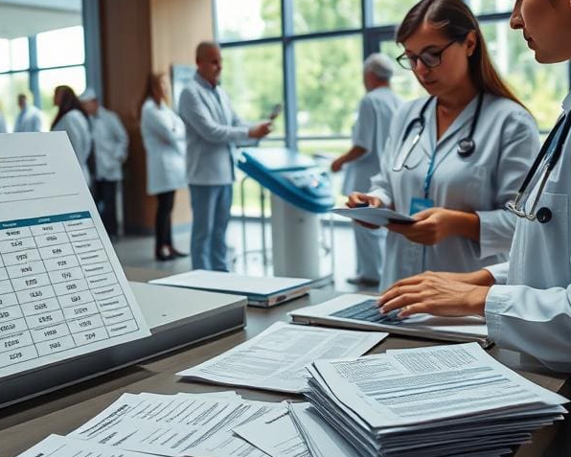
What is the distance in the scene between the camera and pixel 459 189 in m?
1.87

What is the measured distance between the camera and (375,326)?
1.24 m

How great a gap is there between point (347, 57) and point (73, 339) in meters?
6.72

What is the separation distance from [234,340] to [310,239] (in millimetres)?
3079

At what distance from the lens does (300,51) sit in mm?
7615

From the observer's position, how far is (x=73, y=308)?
994 mm

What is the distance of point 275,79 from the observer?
7.80 meters

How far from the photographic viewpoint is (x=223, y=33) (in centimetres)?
802

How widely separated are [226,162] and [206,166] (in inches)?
5.8

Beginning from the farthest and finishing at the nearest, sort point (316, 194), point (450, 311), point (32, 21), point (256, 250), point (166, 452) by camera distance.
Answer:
point (32, 21) > point (256, 250) > point (316, 194) > point (450, 311) > point (166, 452)

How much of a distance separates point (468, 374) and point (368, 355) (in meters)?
0.19

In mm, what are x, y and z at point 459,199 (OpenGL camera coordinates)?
(430, 73, -1882)

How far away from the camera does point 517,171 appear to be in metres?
1.83

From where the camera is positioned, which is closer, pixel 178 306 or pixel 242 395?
pixel 242 395

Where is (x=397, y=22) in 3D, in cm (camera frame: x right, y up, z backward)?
(104, 191, -691)

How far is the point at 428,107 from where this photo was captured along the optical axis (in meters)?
2.05

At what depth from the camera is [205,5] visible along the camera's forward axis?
7635 mm

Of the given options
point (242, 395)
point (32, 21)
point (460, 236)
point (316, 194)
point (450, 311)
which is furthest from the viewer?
point (32, 21)

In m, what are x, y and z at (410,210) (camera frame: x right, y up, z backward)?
(0.32, 0.05, -1.95)

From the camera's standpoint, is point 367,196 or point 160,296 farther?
point 367,196

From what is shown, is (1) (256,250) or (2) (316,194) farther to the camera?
(1) (256,250)

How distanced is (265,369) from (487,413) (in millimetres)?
375

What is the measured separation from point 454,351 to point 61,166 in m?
0.62
